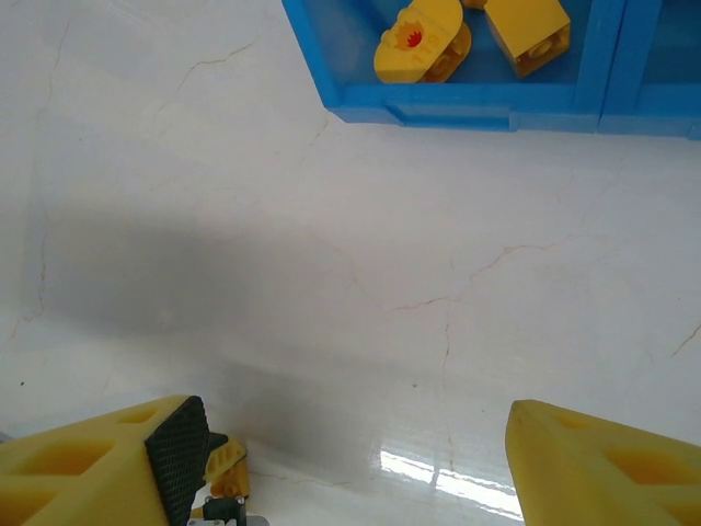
Operator: How far back from the lens is the block @ [528, 30]?
(A) 14.0 cm (B) 39.4 cm (C) 65.9 cm (D) 23.5 cm
Robot: D
Operator: Give the fingertip-relative position of the blue tray @ [471, 110], gripper frame.
(A) 6.4 cm right; 4.2 cm up; 17.8 cm forward (B) 6.4 cm left; 4.2 cm down; 17.8 cm forward (C) 6.4 cm left; 4.2 cm up; 17.8 cm forward (D) 6.4 cm right; 4.2 cm down; 17.8 cm forward
Robot: A
Operator: you need to point at the block @ [528, 30] - up or down in your camera picture?
(A) down (B) up
Robot: B
Operator: Horizontally speaking, is the block @ [528, 30] right of the tool tip?
(A) Yes (B) No
Robot: A
